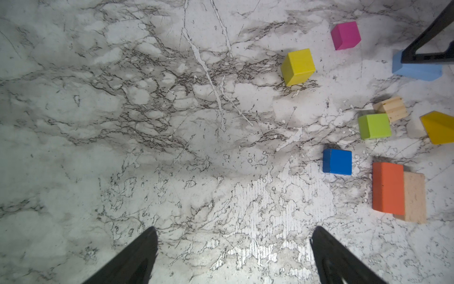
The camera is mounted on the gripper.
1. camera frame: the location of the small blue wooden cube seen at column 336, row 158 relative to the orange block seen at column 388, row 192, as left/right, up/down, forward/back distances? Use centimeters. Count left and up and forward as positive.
[7, 4, 0]
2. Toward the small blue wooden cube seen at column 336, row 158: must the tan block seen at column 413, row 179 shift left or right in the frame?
left
